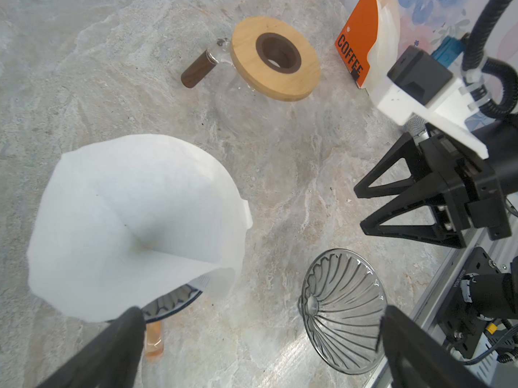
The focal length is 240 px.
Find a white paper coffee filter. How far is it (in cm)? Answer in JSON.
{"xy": [135, 227], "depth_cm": 18.7}
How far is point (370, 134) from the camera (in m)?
0.501
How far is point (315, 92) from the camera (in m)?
0.490
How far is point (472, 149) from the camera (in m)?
0.190
